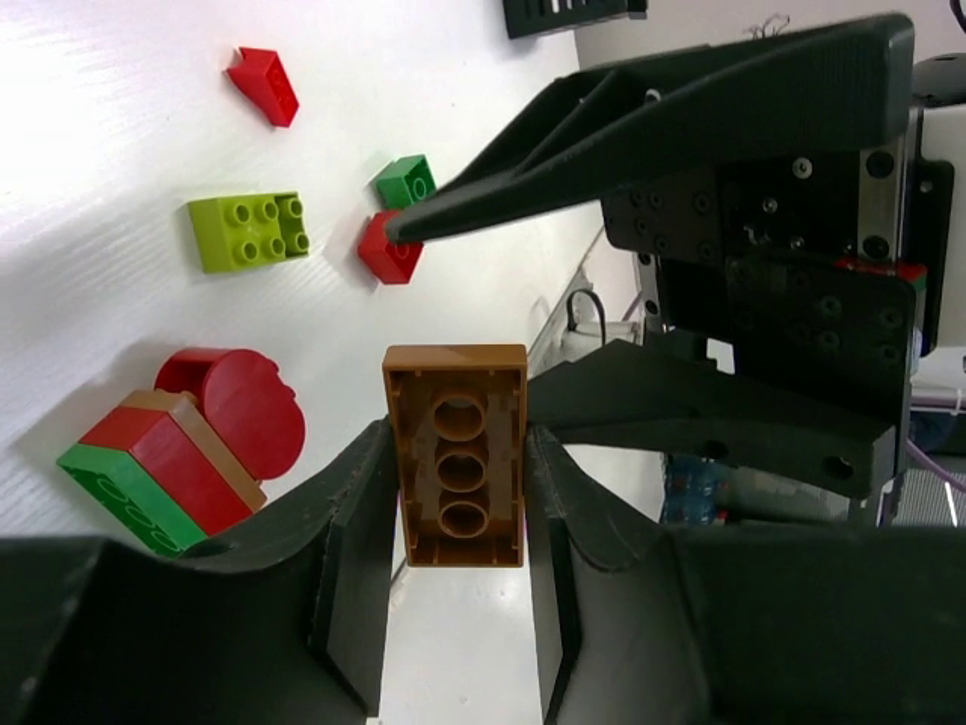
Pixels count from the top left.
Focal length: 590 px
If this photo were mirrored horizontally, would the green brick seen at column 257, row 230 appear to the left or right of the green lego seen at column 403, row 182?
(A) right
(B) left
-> A
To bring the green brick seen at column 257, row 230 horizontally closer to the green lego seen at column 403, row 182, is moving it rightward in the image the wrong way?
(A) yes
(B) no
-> B
